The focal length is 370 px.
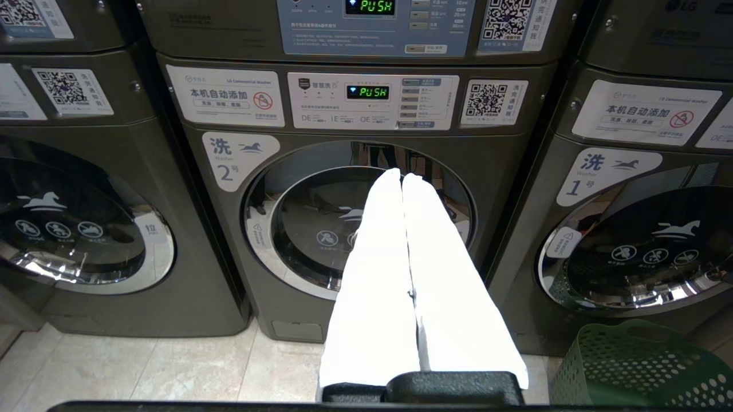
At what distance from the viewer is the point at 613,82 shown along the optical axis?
0.601 m

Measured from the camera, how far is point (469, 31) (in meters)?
0.561

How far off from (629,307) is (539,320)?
0.748 ft

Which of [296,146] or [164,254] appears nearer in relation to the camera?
[296,146]

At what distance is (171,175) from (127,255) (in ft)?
1.104

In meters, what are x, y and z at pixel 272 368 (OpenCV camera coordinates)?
(-0.308, 0.528, 1.236)

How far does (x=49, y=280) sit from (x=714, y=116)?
154.7 centimetres

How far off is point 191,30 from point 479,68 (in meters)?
0.450

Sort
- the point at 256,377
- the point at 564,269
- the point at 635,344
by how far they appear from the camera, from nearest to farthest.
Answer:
the point at 564,269
the point at 635,344
the point at 256,377

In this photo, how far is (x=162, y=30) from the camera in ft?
1.877

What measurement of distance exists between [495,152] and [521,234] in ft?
0.856

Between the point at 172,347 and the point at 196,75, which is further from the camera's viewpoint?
the point at 172,347

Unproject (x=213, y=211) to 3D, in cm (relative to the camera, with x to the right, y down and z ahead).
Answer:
(-39.5, 0.8, 97.2)

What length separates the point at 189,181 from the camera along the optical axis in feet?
2.780

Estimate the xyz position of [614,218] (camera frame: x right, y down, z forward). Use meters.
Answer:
(0.535, 0.022, 0.805)

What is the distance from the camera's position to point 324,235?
0.917m

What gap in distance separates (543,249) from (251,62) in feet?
2.450

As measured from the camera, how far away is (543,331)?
44.62 inches

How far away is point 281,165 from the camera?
2.468 ft

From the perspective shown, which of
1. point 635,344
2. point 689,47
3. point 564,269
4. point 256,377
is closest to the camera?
point 689,47

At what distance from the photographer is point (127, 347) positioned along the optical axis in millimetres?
1265

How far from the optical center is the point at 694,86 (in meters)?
0.587

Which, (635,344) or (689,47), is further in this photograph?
(635,344)
